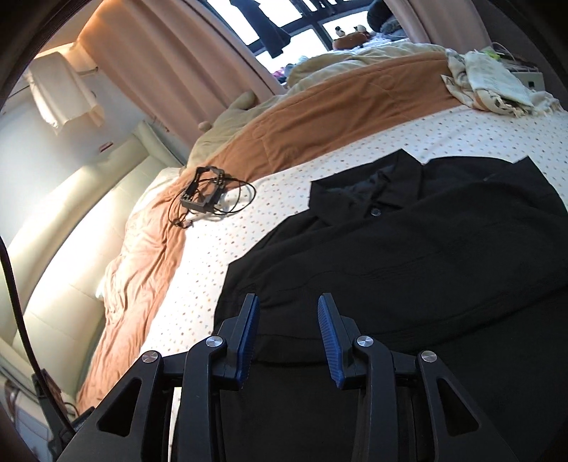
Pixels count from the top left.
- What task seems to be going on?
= Probably folding or arranging clothes
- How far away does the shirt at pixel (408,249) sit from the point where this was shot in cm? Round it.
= 21
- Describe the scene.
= A wide, tilted view shows a bed with a small-patterned white sheet, rumpled orange-brown bedding and a cream padded headboard. Dark clothing lies spread across the bed, and a small black device with a cable sits near the headboard. Two black gripper fingers reach in from the bottom, and there are pinkish curtains and a bright window at the back.
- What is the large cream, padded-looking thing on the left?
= A bed headboard
